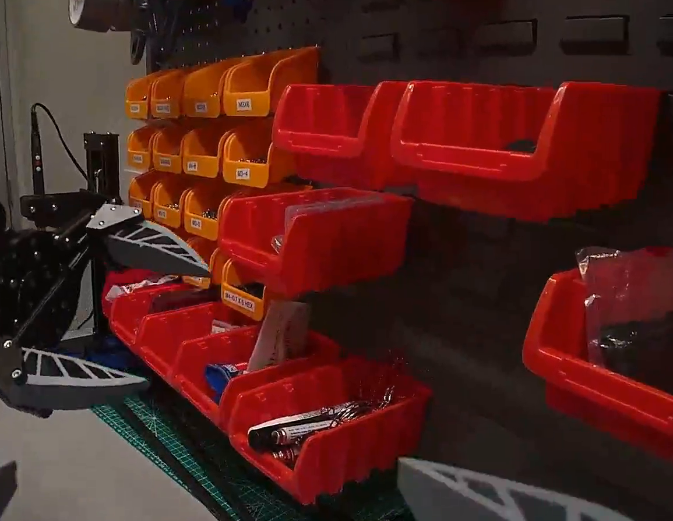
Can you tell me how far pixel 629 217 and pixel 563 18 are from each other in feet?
0.51

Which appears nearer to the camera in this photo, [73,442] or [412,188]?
[412,188]

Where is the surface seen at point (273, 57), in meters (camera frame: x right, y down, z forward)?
(-0.068, -0.237, 0.665)

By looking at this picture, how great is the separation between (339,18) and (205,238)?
0.991ft

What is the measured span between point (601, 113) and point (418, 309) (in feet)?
0.94

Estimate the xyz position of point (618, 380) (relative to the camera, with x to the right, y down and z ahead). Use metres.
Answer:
(0.136, 0.056, 0.281)

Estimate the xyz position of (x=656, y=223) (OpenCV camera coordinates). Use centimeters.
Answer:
(22.1, -2.7, 41.0)

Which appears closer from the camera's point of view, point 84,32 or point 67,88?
point 84,32

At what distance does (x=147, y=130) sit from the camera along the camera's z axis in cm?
88.3

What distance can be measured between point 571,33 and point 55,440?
68.3 centimetres

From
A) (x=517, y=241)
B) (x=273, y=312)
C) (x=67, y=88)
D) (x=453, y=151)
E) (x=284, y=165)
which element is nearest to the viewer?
(x=453, y=151)

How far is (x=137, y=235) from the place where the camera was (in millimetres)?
339

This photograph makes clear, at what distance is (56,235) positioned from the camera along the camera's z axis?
0.32m

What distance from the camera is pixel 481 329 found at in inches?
20.75

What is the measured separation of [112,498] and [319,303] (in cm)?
32.7

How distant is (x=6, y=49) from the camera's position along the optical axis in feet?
6.93

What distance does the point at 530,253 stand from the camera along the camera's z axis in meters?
0.48

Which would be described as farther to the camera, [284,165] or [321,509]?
[284,165]

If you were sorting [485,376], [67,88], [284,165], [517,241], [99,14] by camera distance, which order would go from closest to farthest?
1. [517,241]
2. [485,376]
3. [284,165]
4. [99,14]
5. [67,88]

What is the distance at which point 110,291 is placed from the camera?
0.81 meters

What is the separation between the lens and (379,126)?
390 mm

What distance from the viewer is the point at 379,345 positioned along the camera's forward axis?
0.62 metres

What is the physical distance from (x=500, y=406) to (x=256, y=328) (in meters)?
0.28
